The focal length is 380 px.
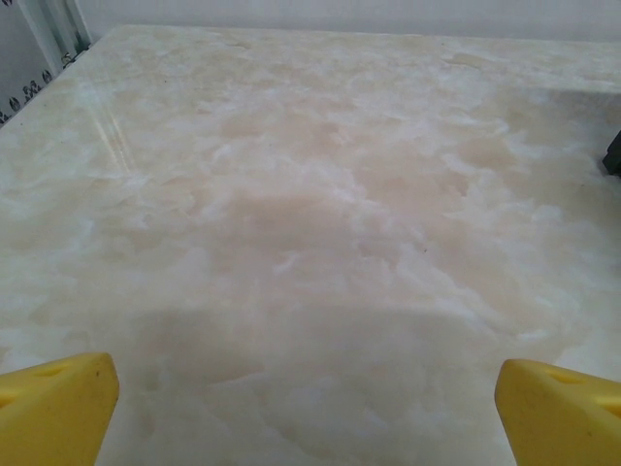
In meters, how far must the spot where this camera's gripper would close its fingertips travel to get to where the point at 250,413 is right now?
0.068

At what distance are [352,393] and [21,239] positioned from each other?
0.639ft

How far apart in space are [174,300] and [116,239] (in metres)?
0.056

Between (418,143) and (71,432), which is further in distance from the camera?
(418,143)

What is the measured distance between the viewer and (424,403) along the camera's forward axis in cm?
15.1

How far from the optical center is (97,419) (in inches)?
3.43

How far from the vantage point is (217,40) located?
0.386 metres

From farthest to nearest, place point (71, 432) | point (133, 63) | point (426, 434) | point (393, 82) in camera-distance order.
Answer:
point (133, 63) > point (393, 82) > point (426, 434) > point (71, 432)

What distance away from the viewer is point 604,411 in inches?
2.62

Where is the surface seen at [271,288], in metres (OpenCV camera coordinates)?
(-0.016, 0.026, 0.187)

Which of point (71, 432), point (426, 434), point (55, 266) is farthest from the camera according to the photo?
point (55, 266)

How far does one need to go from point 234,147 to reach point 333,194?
0.082 m

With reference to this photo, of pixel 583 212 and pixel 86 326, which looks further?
pixel 583 212

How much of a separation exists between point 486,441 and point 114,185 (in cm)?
23.7

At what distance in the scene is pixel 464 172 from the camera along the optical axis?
0.805 feet

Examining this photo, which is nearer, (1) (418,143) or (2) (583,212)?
(2) (583,212)

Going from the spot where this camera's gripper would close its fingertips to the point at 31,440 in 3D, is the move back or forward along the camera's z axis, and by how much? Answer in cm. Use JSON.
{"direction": "back", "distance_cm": 2.7}

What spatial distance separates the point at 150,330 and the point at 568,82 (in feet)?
1.237

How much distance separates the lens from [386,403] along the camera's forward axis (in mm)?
151

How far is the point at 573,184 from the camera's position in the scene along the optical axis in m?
0.237

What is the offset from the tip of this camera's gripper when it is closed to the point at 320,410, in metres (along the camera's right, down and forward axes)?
(0.006, 0.034, 0.055)

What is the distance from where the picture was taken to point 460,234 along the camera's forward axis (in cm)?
21.0

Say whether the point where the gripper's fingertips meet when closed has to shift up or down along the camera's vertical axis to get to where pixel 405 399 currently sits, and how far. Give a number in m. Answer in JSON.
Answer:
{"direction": "down", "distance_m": 0.031}

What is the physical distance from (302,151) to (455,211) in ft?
0.349

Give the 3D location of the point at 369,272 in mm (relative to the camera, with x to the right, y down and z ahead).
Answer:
(33, 18, 193)

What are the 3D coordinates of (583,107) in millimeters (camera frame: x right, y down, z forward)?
(221, -102, 298)

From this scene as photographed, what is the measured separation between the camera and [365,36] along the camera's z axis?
1.272 ft
